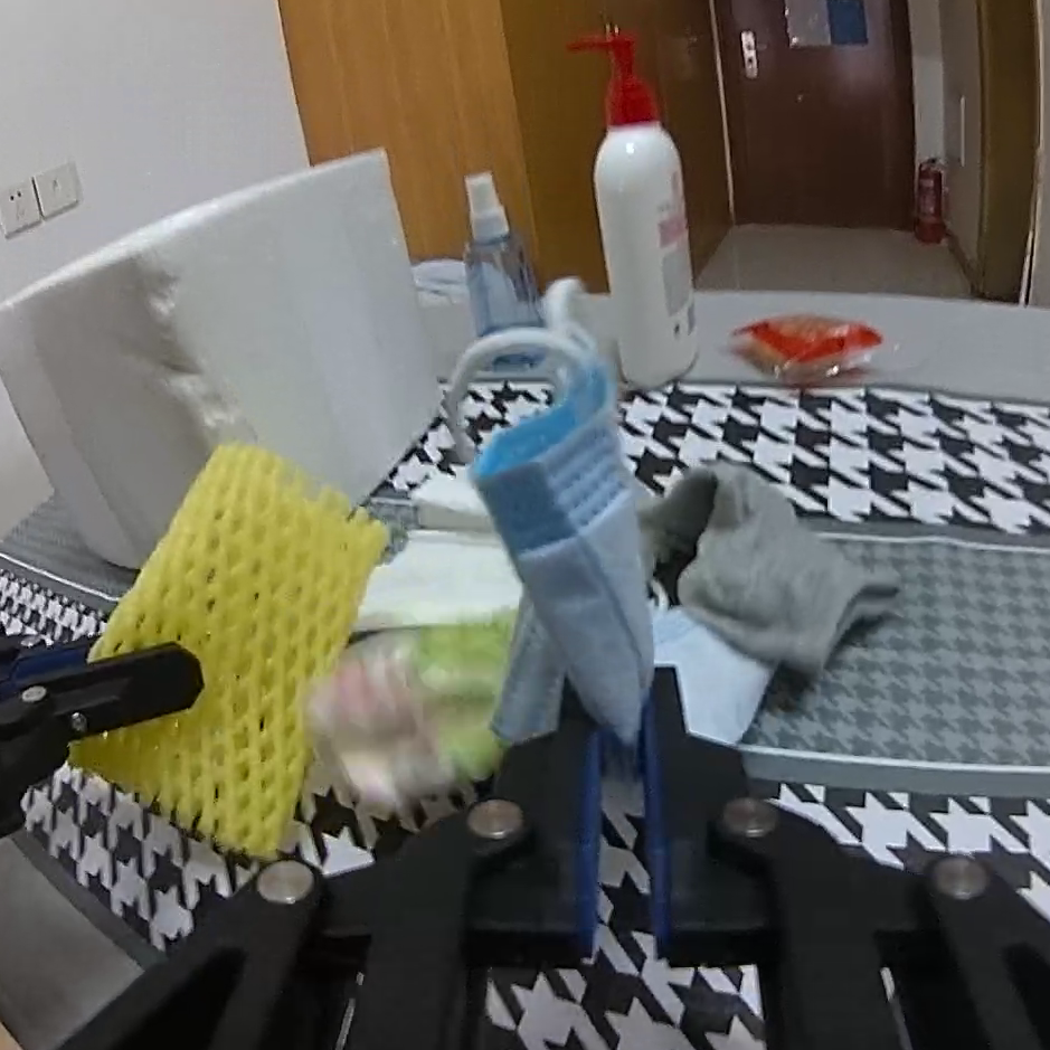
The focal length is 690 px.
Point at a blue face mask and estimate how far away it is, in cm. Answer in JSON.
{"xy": [558, 490], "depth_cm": 8.7}
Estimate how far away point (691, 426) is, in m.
0.333
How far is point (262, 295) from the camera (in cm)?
23.3
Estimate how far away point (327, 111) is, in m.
1.288
